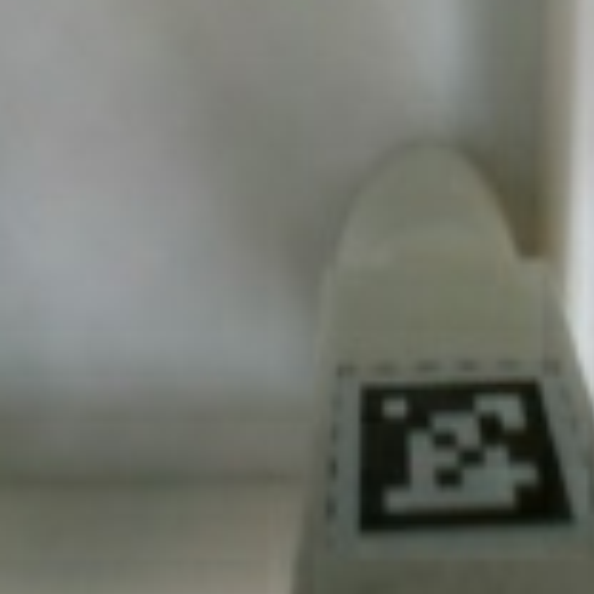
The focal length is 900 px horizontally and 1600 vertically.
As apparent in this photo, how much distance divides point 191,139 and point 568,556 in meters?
0.09

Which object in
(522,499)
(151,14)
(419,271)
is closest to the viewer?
(522,499)

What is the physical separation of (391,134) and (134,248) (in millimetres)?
45

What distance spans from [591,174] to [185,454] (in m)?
0.08

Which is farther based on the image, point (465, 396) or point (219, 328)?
point (219, 328)

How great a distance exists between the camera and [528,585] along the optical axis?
0.08 meters

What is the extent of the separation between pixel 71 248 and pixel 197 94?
27 millimetres

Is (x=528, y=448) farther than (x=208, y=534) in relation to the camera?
No

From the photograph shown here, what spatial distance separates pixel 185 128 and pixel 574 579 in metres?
0.09

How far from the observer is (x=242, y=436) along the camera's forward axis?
0.534 feet

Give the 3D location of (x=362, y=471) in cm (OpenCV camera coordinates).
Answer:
(0.7, 1.0, 9.0)

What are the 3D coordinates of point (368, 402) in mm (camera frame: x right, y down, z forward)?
(8, 6, 98)

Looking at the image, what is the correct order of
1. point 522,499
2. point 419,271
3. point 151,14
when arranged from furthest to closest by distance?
point 151,14 > point 419,271 > point 522,499

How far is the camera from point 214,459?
16.4 cm

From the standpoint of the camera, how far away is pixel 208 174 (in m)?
0.15

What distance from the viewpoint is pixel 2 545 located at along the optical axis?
6.17 inches

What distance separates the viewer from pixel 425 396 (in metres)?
0.10

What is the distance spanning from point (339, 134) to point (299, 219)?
0.43 inches

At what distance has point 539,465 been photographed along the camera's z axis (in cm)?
8.8

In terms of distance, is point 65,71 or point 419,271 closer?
point 419,271

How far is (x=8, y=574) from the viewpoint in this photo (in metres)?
0.15

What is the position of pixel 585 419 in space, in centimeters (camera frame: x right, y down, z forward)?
(3.1, 0.7, 9.3)

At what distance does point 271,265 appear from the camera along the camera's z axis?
0.16m
